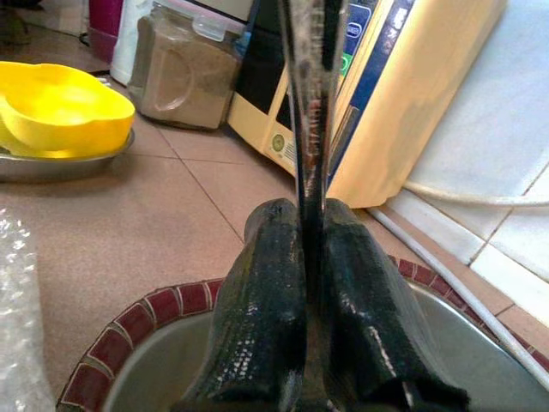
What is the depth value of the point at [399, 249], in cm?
36.1 cm.
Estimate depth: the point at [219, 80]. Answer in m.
0.422 m.
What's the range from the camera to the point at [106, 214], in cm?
24.3 cm.
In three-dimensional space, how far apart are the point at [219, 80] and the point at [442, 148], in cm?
28.5 cm.
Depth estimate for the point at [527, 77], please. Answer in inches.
13.9 in.
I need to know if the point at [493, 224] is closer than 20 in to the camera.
Yes.
